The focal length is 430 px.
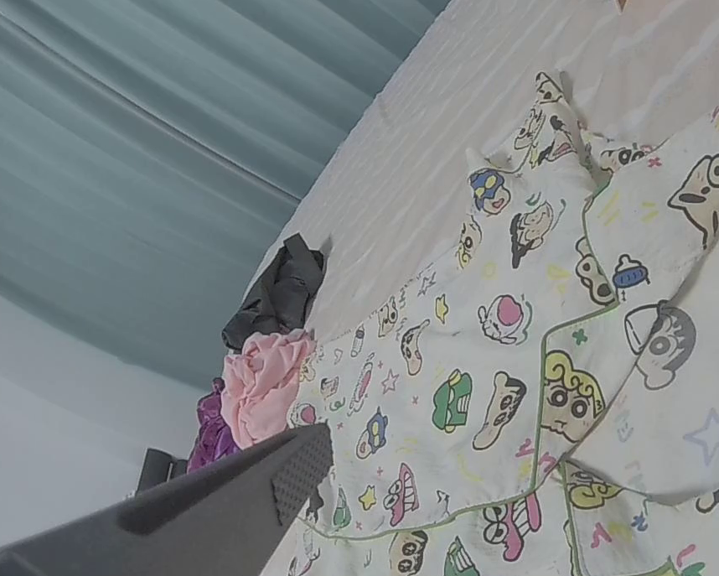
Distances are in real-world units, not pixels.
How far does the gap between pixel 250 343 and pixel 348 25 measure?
3.929ft

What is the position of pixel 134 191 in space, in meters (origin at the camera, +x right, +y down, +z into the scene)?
(-1.015, -0.381, 1.913)

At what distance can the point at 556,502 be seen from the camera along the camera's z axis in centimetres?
19.3

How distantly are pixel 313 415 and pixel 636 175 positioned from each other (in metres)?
0.468

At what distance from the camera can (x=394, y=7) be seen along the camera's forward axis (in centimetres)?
132.6

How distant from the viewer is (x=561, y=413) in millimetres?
205

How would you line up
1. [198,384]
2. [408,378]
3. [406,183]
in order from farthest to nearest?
[198,384], [406,183], [408,378]

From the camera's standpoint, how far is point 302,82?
5.060ft

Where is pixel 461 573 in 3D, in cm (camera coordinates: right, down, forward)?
(4.7, 16.9, 23.4)

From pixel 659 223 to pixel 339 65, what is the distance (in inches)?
60.74

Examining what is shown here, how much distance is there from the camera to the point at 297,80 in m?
1.537

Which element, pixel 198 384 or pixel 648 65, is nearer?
pixel 648 65

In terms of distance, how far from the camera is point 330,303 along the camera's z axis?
2.323ft

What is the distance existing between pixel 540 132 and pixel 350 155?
2.862 feet

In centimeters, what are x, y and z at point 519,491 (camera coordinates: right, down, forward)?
(8.0, 11.5, 22.1)

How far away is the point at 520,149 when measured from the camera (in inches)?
14.18

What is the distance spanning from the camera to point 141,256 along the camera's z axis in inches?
85.16

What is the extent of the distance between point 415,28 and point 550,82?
1.282 m

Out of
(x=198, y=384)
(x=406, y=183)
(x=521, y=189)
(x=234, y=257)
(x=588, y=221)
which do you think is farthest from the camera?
(x=198, y=384)

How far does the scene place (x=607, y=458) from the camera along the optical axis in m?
0.182

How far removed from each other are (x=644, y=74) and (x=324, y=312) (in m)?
0.572

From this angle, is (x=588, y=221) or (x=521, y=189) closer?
(x=588, y=221)

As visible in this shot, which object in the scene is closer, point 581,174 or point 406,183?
point 581,174
